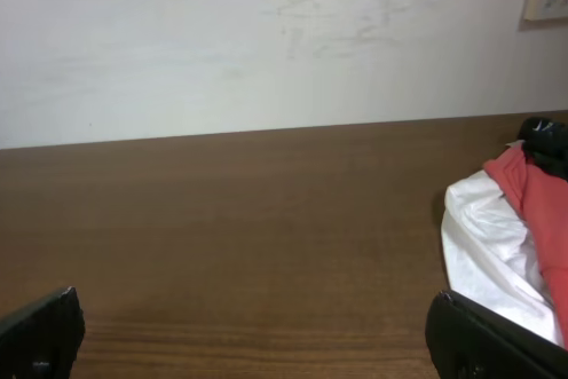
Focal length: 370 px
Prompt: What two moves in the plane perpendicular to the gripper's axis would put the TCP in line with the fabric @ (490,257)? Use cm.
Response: 20.0 right and 12.5 down

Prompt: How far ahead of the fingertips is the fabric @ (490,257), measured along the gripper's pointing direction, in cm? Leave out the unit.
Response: 18.5

